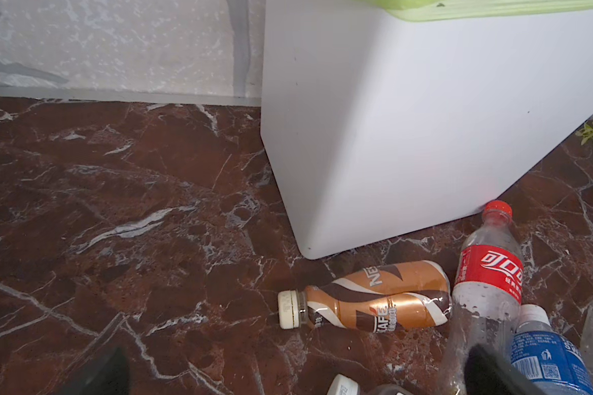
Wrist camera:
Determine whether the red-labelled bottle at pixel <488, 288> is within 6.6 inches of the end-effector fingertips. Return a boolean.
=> False
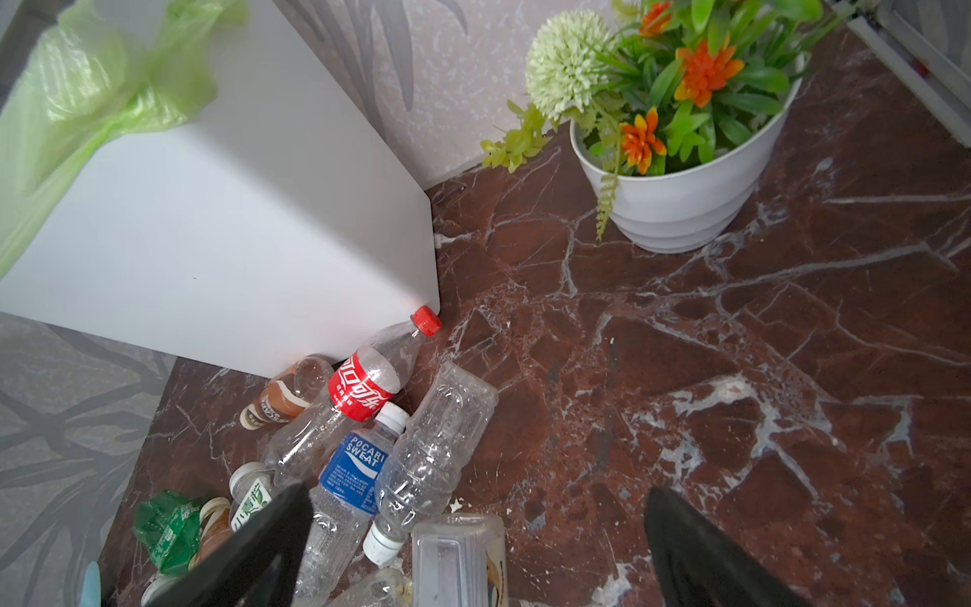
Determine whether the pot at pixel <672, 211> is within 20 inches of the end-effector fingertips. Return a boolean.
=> True
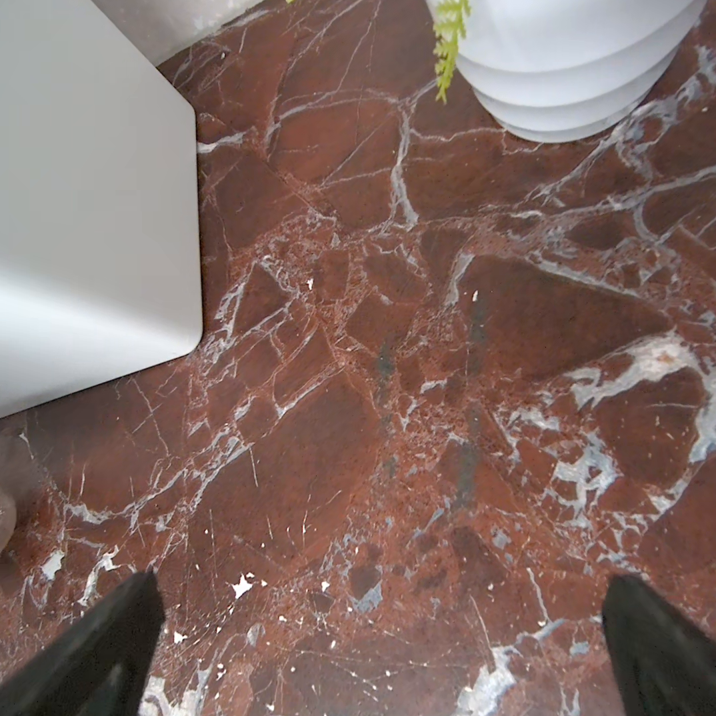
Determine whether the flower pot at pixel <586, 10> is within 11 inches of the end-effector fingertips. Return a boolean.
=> True
